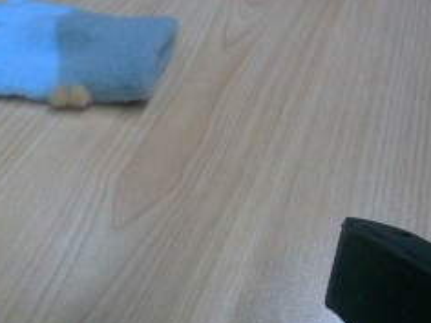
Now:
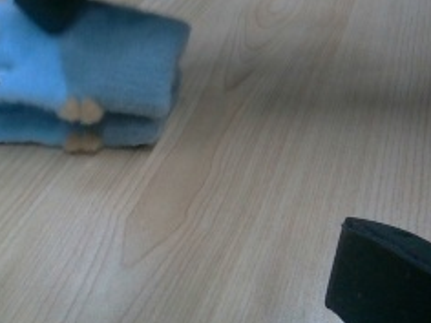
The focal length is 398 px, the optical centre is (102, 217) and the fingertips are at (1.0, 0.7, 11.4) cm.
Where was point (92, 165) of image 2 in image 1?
[81, 121]
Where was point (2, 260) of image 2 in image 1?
out of view
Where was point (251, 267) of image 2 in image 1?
[248, 231]
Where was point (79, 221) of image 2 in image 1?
[66, 180]
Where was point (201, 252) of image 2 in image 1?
[197, 215]
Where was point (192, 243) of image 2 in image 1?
[187, 205]
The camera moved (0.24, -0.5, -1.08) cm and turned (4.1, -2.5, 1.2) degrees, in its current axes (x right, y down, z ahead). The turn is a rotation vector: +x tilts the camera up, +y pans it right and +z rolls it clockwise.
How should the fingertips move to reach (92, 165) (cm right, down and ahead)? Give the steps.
In image 1: (81, 121)
Lens distortion: small
With the camera's turn undone = (81, 121) rotated by (-4.1, 2.5, -1.2) degrees = (97, 151)
Parallax in y = 151 - 165 = -14 px
Pixels from centre = 151 - 217 = -66 px
Depth = (focal length * move down - pixels from centre * move ahead) / parallax = (398 * (-0.5) - (-66) * (-1.08)) / (-14) = (-199 - 71.28) / (-14) = -270.28 / (-14) = 19.3 cm
Right of the camera = (x - centre x) * depth / focal length = (92 - 102) * 19.3 / 398 = -0.5 cm
Down from the camera = (y - centre y) * depth / focal length = (165 - 217) * 19.3 / 398 = -2.5 cm
From the fingertips = (right, down, depth) - fingertips = (-0.5, -2.5, 19.3) - (1.0, 0.7, 11.4) = (-1.5, -3.2, 7.9) cm
Would closing now pinch that exact spot? no
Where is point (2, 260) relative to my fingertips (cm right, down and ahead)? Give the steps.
In image 1: out of view, so can't triangulate
Estimated depth ≈ 16.5 cm
Right of the camera = (x - centre x) * depth / focal length = (2 - 102) * 16.5 / 398 = -4.1 cm
Down from the camera = (y - centre y) * depth / focal length = (260 - 217) * 16.5 / 398 = 1.8 cm
From the fingertips = (right, down, depth) - fingertips = (-4.1, 1.8, 16.5) - (1.0, 0.7, 11.4) = (-5.1, 1.1, 5.1) cm
Would closing now pinch that exact spot? no
